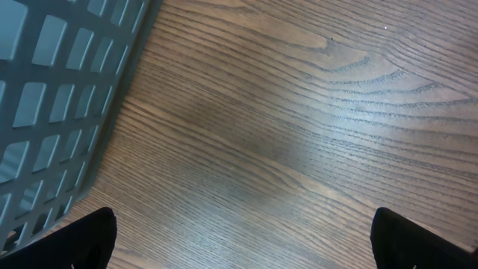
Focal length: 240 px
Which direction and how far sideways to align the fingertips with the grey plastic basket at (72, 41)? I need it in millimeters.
left 99 mm

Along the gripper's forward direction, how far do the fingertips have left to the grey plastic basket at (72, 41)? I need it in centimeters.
8.1 cm

